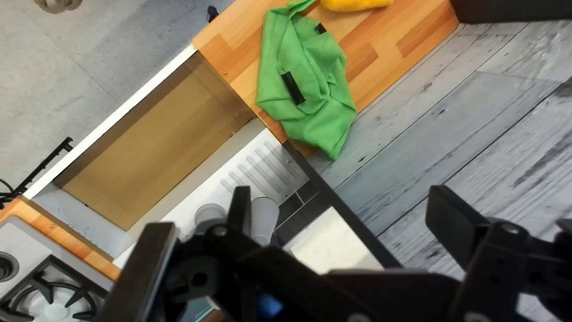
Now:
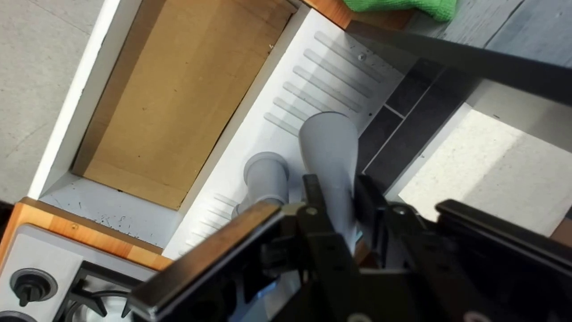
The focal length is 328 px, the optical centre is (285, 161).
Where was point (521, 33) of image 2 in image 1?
[357, 182]
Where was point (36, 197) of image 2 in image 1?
[30, 197]
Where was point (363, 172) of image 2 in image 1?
[275, 230]
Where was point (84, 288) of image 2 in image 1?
[42, 276]
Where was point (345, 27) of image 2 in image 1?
[282, 142]
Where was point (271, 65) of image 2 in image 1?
[232, 148]
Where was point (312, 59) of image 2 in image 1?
[259, 155]
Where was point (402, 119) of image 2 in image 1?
[302, 204]
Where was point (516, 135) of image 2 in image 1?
hidden
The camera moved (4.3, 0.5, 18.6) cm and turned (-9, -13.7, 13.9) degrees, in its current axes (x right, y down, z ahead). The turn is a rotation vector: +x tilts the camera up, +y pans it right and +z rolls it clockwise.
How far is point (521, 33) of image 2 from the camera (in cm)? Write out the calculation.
In image 1: (357, 182)
Lens distortion: small
With the camera's turn undone = (357, 182) rotated by (9, 13.7, -13.9) degrees = (443, 100)
Disparity in x = 443 - 521 = -78 px
Pixels from centre = 443 - 285 = 158 px
Depth = (focal length × move right - pixels from centre × move ahead) / disparity = (328 × 4.3 - 158 × 18.6) / (-78) = (1410.4 - 2938.8) / (-78) = -1528.4 / (-78) = 19.6 cm
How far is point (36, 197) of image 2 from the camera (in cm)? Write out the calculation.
In image 1: (30, 197)
Lens distortion: small
With the camera's turn undone = (30, 197) rotated by (9, 13.7, -13.9) degrees = (148, 187)
Disparity in x = 148 - 36 = 112 px
Pixels from centre = 148 - 285 = -137 px
Depth = (focal length × move right - pixels from centre × move ahead) / disparity = (328 × 4.3 - (-137) × 18.6) / 112 = (1410.4 - (-2548.2)) / 112 = 3958.6 / 112 = 35.3 cm
